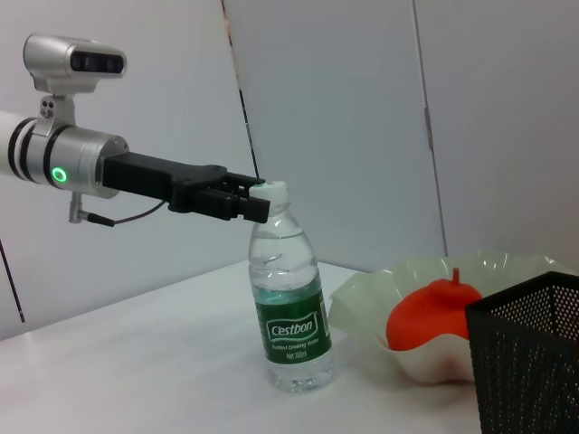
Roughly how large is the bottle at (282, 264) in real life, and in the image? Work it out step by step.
True size ≈ 17.9 cm
Opposite edges: (267, 184), (306, 391)
Size in the image = √((306 - 267)² + (391 - 184)²) = 211 px
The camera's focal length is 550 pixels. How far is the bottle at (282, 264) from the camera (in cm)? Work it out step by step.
Depth = focal length · true size / size in the image = 550 · 17.9 / 211 = 46.7 cm
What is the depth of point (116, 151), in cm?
47.1
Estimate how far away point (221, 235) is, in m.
0.925
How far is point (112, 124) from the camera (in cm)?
82.4
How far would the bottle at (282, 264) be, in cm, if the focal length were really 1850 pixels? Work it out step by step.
Depth = focal length · true size / size in the image = 1850 · 17.9 / 211 = 156.9 cm
